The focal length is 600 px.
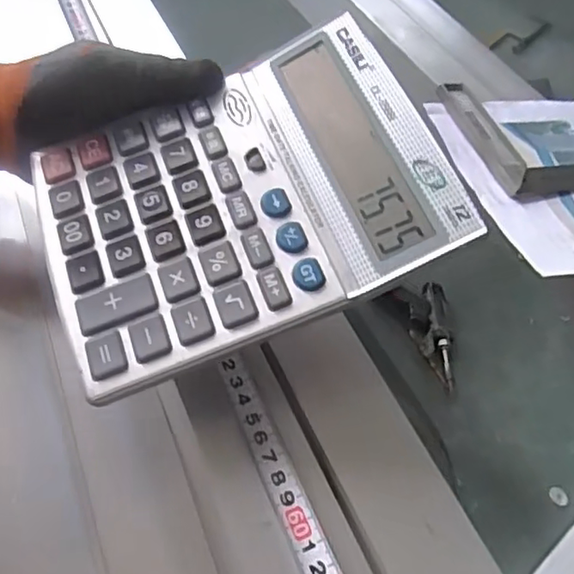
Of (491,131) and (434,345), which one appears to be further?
(434,345)

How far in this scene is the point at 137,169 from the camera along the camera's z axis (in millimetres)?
296

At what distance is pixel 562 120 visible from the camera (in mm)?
587

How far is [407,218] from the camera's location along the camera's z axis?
0.910 ft

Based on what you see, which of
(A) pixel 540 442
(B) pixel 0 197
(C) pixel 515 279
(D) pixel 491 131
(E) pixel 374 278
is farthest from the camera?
(C) pixel 515 279

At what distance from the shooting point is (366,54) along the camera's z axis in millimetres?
300

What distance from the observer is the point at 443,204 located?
0.27 metres

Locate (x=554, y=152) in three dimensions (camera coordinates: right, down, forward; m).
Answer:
(0.246, -0.127, 0.562)

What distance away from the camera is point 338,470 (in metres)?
0.30

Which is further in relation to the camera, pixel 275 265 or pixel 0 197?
pixel 0 197

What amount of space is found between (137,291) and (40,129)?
0.361ft

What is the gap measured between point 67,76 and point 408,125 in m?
0.17

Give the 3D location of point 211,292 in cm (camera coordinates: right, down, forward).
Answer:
(-3.5, 0.1, 27.7)

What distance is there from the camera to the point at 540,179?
523 millimetres

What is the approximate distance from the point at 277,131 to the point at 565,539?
37.91 inches

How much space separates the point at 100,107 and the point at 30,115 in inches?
1.44

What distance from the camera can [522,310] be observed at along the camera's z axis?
4.407 ft

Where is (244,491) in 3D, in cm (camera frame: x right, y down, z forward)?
(-2.1, 9.1, 28.8)

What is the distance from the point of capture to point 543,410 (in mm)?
1227

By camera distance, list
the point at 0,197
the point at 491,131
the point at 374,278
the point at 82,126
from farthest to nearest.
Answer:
the point at 491,131 > the point at 0,197 > the point at 82,126 > the point at 374,278

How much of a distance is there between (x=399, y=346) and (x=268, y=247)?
3.202 feet

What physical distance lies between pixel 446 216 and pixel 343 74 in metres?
0.09

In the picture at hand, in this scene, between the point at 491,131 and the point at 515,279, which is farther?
the point at 515,279
